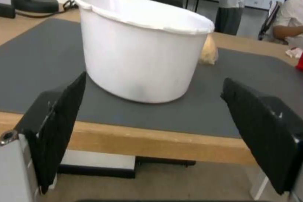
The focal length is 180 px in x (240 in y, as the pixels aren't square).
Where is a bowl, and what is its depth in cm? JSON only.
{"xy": [140, 60], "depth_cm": 22.6}
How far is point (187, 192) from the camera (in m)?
1.139
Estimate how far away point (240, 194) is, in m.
1.212
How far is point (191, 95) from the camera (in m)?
0.305
